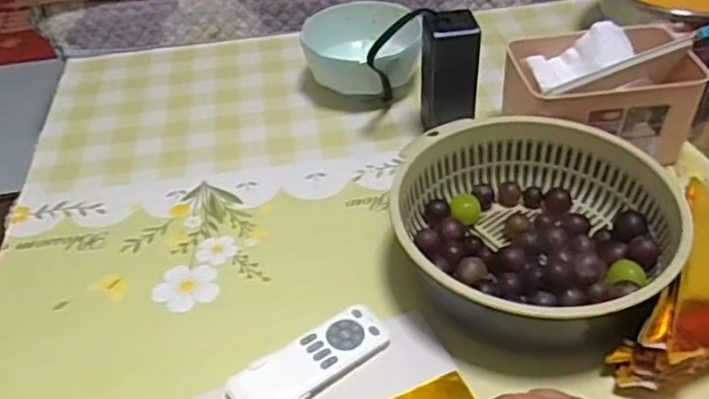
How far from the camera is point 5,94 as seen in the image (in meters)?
2.096

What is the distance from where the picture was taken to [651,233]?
0.546 metres

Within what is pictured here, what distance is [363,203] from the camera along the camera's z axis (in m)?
0.644

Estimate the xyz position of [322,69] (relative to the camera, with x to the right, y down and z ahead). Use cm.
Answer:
(-3.6, -14.7, 74.3)

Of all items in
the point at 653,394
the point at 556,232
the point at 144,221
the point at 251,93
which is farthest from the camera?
the point at 251,93

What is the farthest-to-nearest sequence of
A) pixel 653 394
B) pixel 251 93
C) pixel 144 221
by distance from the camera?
pixel 251 93 > pixel 144 221 > pixel 653 394

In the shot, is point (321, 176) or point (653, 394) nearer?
point (653, 394)

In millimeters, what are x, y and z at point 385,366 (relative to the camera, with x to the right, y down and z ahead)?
(24, 127, 498)

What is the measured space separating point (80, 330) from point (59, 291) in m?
0.059

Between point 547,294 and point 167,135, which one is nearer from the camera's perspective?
point 547,294

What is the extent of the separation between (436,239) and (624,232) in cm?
15.5

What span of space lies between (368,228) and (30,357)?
0.992ft

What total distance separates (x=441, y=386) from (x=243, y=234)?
0.243 metres

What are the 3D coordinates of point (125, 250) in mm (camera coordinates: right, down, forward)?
(-216, 48, 617)

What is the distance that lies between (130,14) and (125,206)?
758 millimetres

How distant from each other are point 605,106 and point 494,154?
0.111 metres

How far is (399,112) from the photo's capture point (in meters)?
0.759

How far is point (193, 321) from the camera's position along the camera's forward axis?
1.808ft

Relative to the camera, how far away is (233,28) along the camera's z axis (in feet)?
4.359

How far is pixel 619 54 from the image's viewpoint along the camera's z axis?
652 millimetres

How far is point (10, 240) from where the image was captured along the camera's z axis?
2.082ft

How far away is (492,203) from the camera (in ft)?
2.043
